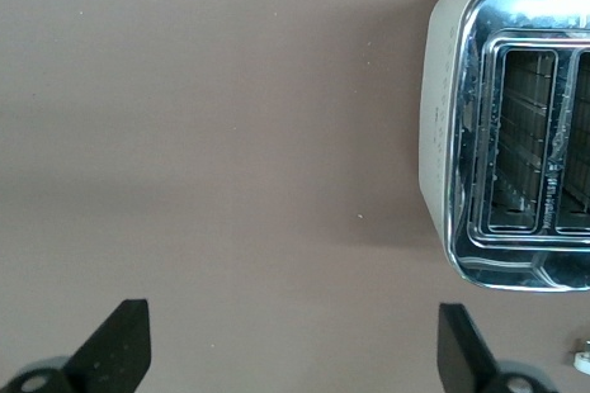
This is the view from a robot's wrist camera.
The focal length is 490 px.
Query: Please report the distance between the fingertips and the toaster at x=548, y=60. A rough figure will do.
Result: 0.29 m
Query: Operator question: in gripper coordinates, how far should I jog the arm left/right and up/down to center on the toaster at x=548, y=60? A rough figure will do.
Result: right: 0.17 m, then up: 0.09 m
